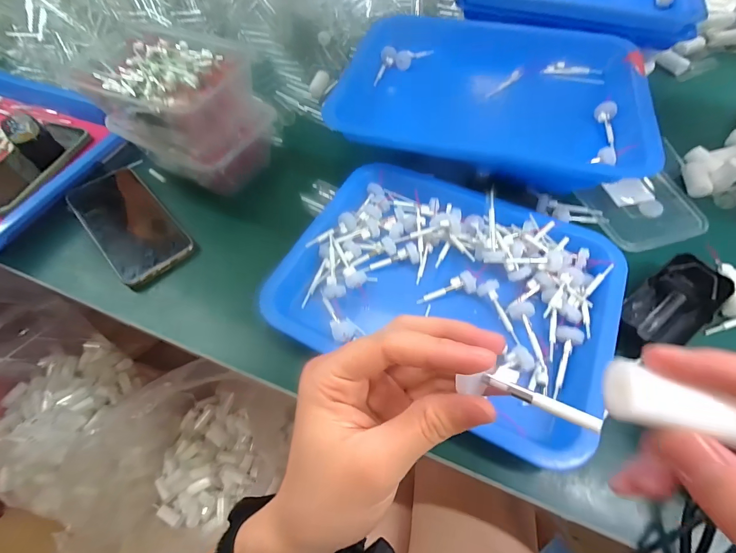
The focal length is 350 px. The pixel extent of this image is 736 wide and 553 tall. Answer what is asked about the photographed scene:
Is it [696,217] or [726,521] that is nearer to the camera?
[726,521]

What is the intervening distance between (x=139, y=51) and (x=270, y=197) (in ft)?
0.641

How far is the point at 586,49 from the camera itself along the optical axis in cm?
46.4

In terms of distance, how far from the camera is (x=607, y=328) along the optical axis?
0.944 ft

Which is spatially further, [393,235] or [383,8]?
[383,8]

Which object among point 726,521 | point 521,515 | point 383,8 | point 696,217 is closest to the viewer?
point 726,521

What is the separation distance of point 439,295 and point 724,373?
0.737 feet

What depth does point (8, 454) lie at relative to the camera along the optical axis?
0.590 m

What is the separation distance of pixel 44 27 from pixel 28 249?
379 millimetres

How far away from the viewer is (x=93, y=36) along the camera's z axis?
1.751 ft

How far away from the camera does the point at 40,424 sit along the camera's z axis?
559mm

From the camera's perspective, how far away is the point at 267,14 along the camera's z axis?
59.2cm

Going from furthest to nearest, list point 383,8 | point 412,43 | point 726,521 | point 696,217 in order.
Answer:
point 383,8 → point 412,43 → point 696,217 → point 726,521

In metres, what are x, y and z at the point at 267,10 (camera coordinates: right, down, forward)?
(-0.173, -0.458, 0.598)

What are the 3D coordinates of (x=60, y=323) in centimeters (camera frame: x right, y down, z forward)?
(-58.7, 9.0, 66.4)

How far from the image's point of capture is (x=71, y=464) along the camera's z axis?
603 mm

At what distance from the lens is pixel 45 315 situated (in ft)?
2.096

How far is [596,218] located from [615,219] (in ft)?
0.074

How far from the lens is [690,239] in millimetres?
357

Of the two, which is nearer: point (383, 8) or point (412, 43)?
point (412, 43)

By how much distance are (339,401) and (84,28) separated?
714 mm

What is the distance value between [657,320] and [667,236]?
117mm

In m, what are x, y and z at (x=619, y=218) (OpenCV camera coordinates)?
(0.267, -0.061, 0.368)
